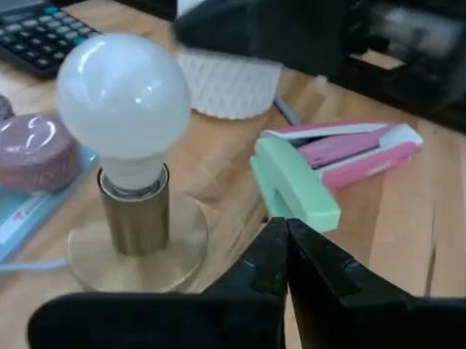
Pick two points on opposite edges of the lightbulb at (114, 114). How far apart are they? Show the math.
Physical span ≈ 5.7 cm
Edge pixels: (80, 143), (177, 64)
Span in the image = √((177 - 80)² + (143 - 64)²) = 125 px
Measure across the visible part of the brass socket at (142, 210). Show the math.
Physical span ≈ 3.7 cm
Edge pixels: (106, 213), (168, 209)
Span in the image = √((168 - 106)² + (213 - 209)²) = 62 px
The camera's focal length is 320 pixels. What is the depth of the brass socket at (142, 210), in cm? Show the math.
Depth = focal length × physical span / span in the image = 320 × 3.7 / 62 = 19.1 cm
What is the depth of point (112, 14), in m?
0.504
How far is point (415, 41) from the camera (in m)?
0.137
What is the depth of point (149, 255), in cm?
22.7
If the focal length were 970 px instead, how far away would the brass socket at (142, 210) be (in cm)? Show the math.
Depth = focal length × physical span / span in the image = 970 × 3.7 / 62 = 57.9 cm
